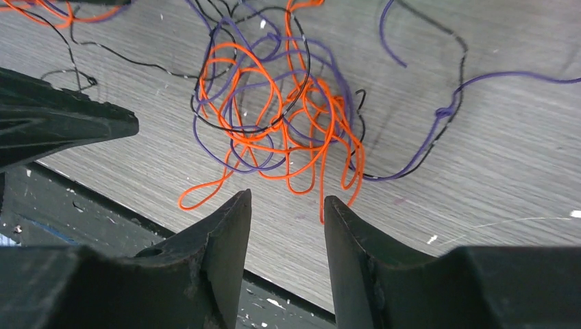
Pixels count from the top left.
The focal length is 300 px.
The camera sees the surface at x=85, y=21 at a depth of 0.24 m.
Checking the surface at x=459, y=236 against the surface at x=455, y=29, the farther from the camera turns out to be the surface at x=459, y=236.
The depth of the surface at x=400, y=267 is 0.04 m.
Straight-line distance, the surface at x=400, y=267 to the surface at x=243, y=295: 0.25 m.
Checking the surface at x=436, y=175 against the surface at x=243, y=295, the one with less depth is the surface at x=436, y=175.
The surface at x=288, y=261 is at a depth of 0.24 m.
